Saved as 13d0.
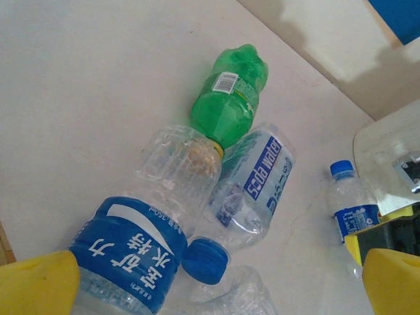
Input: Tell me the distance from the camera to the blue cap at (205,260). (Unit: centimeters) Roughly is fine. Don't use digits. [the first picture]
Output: Twenty centimetres
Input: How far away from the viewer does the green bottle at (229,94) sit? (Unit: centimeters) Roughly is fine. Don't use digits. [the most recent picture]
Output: Twenty-six centimetres
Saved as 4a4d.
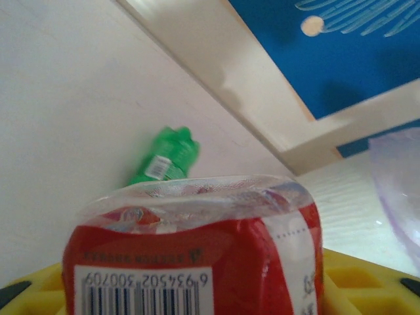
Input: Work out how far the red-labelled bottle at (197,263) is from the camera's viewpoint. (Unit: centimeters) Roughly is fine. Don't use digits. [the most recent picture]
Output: Five centimetres
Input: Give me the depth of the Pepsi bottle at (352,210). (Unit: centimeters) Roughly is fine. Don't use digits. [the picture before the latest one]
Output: Thirty-seven centimetres
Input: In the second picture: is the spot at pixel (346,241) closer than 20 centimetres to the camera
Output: No
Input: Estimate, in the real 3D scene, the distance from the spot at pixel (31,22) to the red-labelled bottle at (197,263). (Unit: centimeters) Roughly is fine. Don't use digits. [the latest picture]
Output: Thirty-four centimetres
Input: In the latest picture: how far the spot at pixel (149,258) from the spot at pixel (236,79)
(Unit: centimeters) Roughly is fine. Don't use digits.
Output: Fifty-three centimetres
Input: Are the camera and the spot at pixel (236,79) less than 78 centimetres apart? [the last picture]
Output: Yes
